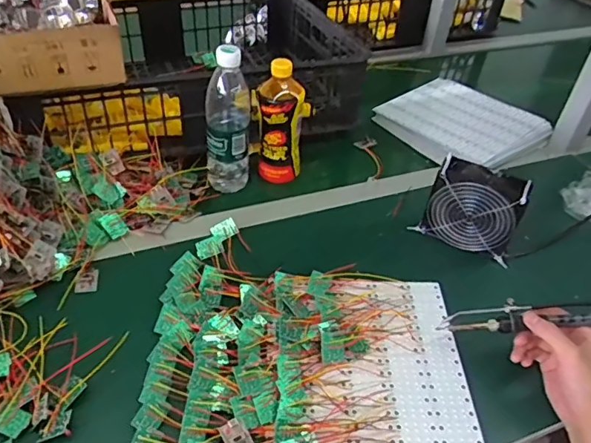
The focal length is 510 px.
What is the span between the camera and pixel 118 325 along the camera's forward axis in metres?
0.603

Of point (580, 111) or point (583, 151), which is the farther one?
point (583, 151)

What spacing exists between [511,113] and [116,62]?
73.0 centimetres

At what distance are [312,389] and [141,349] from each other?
20.0cm

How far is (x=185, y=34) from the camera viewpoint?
1089mm

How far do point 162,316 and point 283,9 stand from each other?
2.718 ft

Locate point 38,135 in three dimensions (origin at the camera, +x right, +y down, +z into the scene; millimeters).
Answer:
(-364, -122, 715)

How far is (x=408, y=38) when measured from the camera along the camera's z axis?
1.306 metres

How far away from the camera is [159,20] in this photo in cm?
105.2

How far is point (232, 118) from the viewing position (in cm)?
77.9

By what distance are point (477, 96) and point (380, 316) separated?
60.7 centimetres

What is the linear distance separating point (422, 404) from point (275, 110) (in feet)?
1.444

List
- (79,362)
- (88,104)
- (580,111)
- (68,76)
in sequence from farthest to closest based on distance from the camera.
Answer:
(580,111), (88,104), (68,76), (79,362)

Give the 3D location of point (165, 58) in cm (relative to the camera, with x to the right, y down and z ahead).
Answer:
(-27.8, -35.0, 108.9)

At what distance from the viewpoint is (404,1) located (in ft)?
4.126

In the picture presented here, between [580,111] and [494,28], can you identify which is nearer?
[580,111]

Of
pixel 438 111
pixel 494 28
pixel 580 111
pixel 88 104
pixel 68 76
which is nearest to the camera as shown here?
pixel 68 76

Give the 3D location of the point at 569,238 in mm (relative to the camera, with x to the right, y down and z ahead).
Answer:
(454, 29, 850)

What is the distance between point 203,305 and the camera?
2.026 ft

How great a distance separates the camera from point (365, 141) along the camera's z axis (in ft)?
3.030

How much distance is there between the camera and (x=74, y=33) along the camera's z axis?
644mm

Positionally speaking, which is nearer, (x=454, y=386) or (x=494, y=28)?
(x=454, y=386)

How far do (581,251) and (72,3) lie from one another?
88.3 centimetres
